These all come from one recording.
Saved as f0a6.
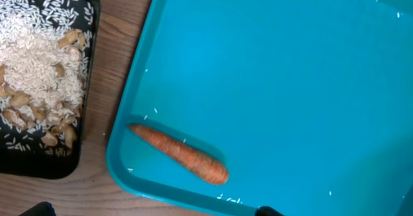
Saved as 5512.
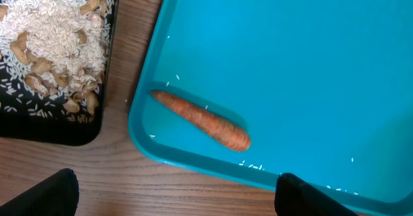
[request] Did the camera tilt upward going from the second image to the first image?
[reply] yes
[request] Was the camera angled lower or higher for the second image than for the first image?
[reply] lower
